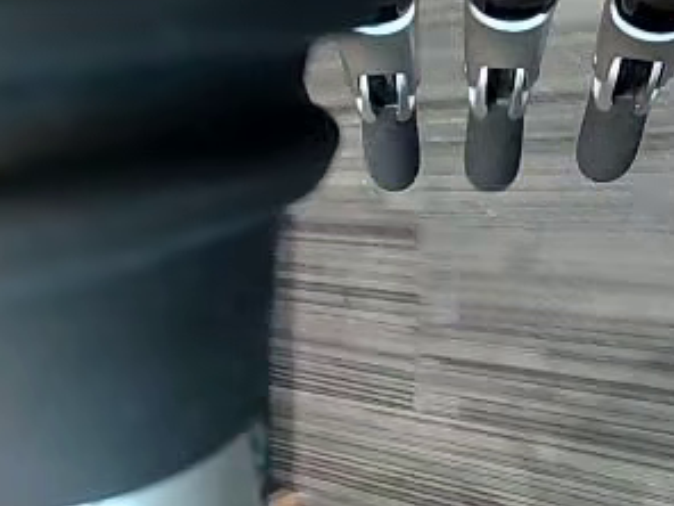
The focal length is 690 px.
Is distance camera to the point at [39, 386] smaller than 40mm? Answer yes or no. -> No.
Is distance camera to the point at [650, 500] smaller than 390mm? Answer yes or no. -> No.
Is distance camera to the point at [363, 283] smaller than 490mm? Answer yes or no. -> No.
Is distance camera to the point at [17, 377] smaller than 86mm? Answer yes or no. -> Yes.
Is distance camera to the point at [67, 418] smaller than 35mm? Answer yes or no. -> No.
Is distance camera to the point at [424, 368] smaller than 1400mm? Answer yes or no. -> Yes.
